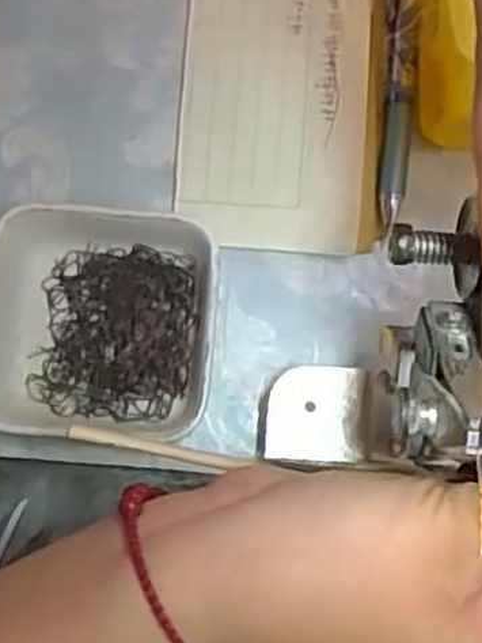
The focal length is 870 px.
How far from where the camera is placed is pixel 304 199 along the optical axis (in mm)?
333

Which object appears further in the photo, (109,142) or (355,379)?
(109,142)

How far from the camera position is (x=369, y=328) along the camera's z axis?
0.331 meters

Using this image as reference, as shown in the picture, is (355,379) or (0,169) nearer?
(355,379)

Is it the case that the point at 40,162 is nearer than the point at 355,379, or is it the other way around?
the point at 355,379

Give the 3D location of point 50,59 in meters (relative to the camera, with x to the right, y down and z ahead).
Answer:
(-0.077, -0.107, 0.351)

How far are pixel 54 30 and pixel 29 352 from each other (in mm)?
135

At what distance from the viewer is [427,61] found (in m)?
0.334

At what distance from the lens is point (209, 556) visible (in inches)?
7.78

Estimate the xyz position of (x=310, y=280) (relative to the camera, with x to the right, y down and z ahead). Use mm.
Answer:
(27, -16, 331)

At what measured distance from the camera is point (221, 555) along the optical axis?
0.646 feet

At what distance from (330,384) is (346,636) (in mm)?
125

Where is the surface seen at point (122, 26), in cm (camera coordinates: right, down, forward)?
(-4.8, -12.1, 35.3)

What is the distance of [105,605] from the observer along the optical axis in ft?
0.651

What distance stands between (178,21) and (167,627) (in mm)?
248

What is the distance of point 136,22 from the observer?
1.158ft

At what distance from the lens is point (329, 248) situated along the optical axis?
33.2 centimetres

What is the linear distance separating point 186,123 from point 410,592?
214 mm

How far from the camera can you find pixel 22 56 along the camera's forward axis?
0.350 meters

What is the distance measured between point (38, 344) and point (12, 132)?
90 mm

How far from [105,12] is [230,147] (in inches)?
3.11
